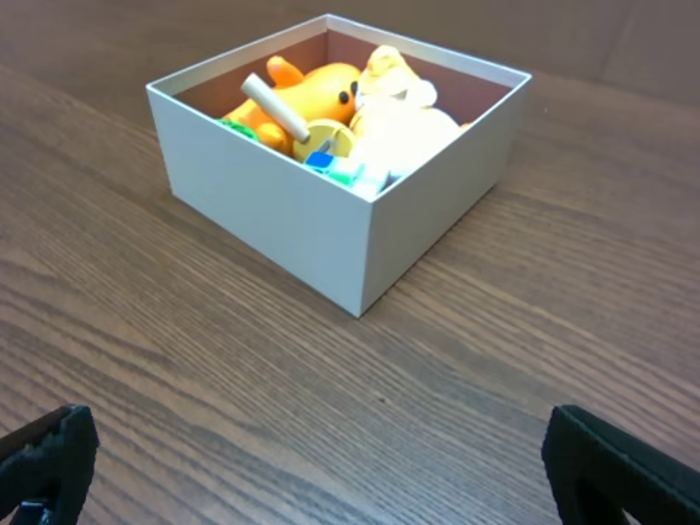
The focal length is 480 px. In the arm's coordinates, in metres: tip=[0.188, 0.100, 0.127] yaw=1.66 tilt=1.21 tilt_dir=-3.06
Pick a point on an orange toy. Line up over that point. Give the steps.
Orange toy: at (320, 92)
Where the gripper would land: below the picture
Error right in the picture ≈ 0.004 m
Error up in the picture ≈ 0.319 m
Picture right, in the arm's axes = (cos(yaw), sin(yaw)) = (cos(1.66), sin(1.66)) = (-0.089, 0.996)
Picture up, in the arm's axes = (-sin(yaw), cos(yaw)) = (-0.996, -0.089)
Move = error right × picture right + error up × picture up = 0.004 × (-0.089, 0.996) + 0.319 × (-0.996, -0.089) = (-0.318, -0.024) m
Target = tip + move = (0.188, 0.100) + (-0.318, -0.024) = (-0.130, 0.076) m
Length of the move = √((-0.318)² + (-0.024)²) = 0.319 m
Lined up already (within 0.02 m)? 0.319 ≥ 0.02, so no
